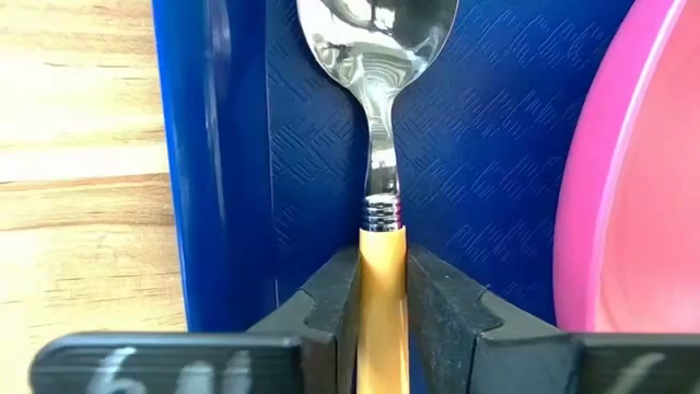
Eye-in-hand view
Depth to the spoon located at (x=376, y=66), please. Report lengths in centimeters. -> 9.4 centimeters from the camera.
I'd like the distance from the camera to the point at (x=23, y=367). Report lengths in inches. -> I'd estimate 3.6 inches.
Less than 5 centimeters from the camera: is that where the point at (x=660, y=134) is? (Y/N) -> N
